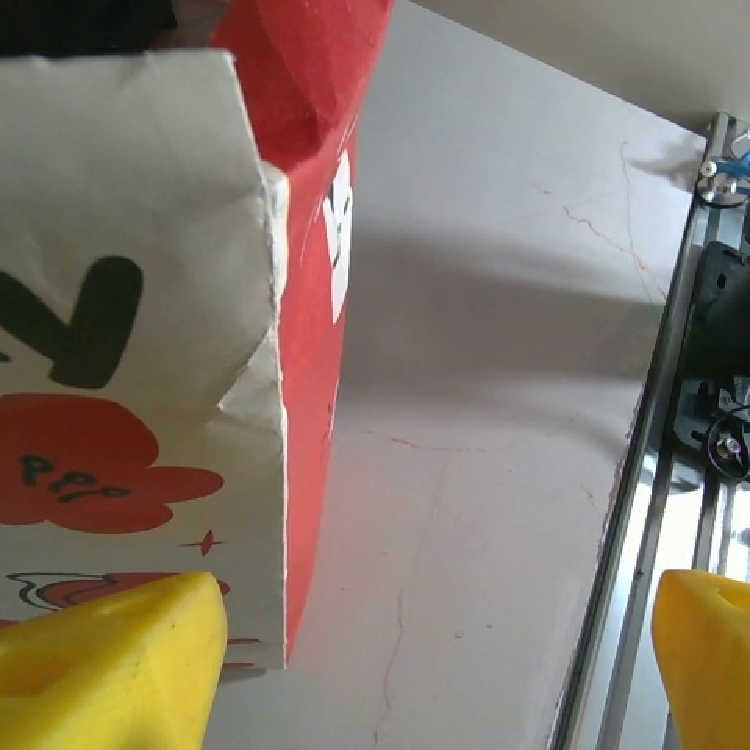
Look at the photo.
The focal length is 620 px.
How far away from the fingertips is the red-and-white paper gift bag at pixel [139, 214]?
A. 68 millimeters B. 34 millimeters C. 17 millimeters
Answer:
A
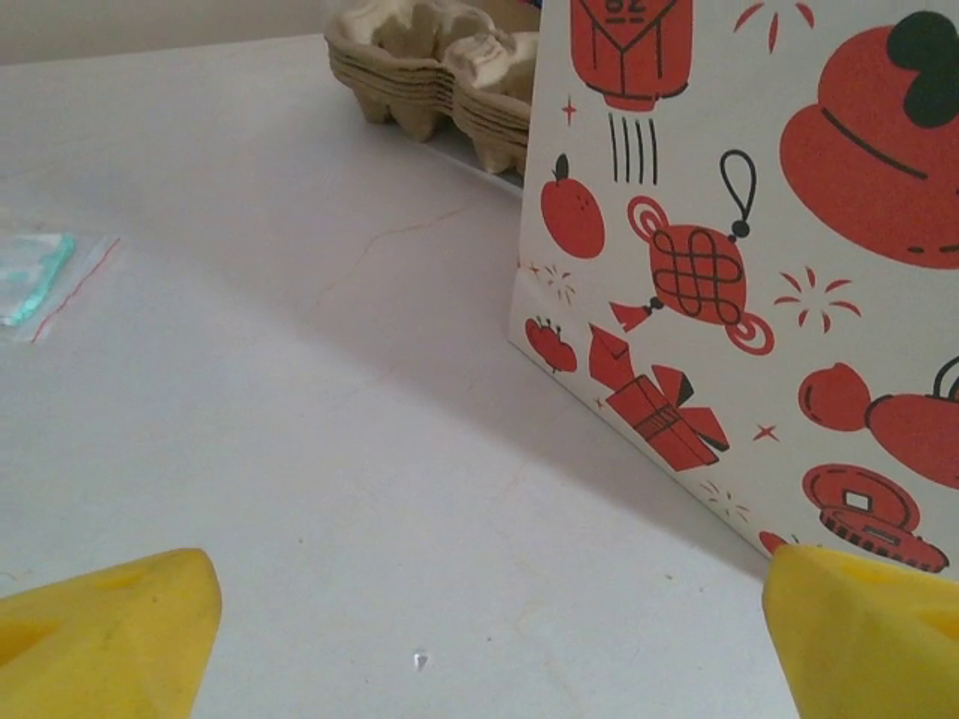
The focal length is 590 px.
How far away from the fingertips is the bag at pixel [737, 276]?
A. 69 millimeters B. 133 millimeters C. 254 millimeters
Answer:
B
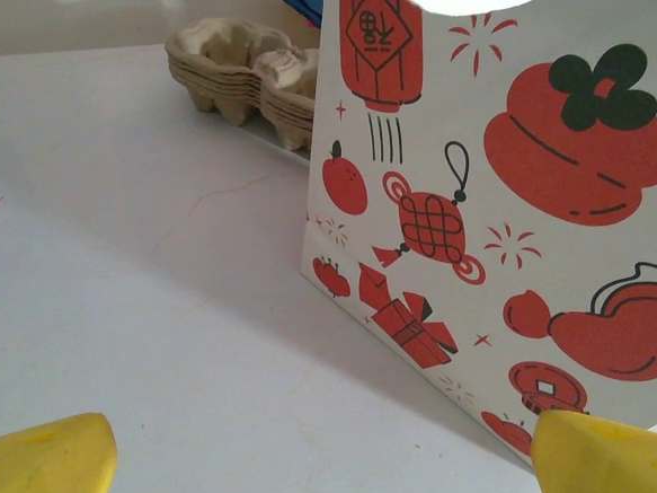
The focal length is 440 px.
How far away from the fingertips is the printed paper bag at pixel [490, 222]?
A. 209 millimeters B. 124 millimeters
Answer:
B
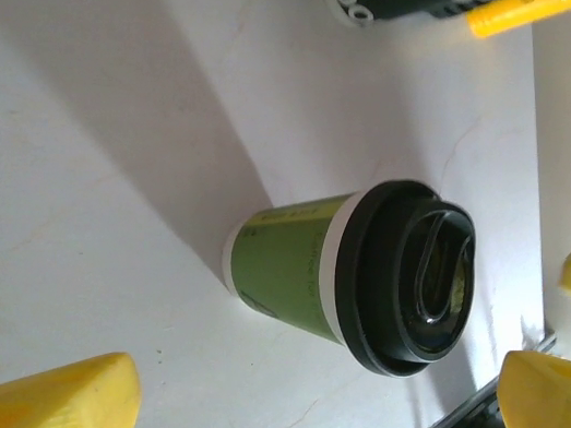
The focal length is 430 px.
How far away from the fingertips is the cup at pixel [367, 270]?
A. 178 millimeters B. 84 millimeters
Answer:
B
